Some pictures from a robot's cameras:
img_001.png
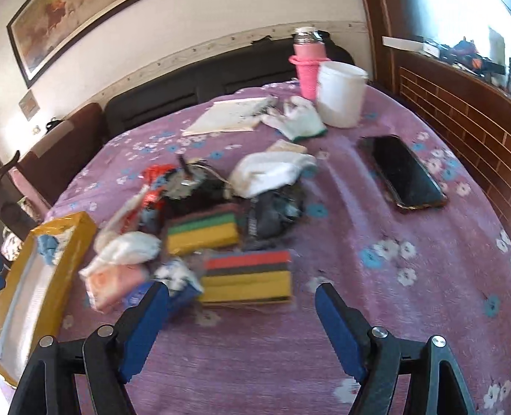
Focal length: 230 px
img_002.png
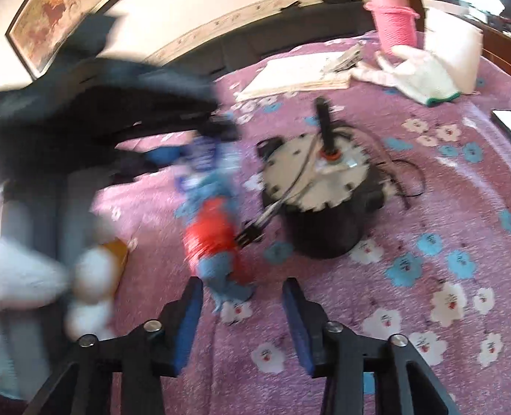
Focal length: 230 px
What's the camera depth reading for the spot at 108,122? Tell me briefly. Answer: 7.4 cm.
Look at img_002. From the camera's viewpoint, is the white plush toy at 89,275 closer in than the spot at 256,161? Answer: Yes
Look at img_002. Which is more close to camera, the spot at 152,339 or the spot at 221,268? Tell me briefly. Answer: The spot at 152,339, it seems.
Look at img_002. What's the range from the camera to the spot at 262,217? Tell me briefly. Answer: Roughly 9.5 cm from the viewpoint.
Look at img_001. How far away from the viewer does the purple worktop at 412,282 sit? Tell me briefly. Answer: I'd estimate 16.3 cm.
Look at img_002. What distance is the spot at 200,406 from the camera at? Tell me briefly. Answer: The depth is 9.4 cm.
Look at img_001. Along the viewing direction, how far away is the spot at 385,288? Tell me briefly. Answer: 16.7 cm from the camera.
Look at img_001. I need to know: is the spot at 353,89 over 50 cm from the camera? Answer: No
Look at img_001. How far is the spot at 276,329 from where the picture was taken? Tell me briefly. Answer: Estimated at 16.7 cm.
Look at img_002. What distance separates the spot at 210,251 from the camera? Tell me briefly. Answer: Approximately 11.1 cm.
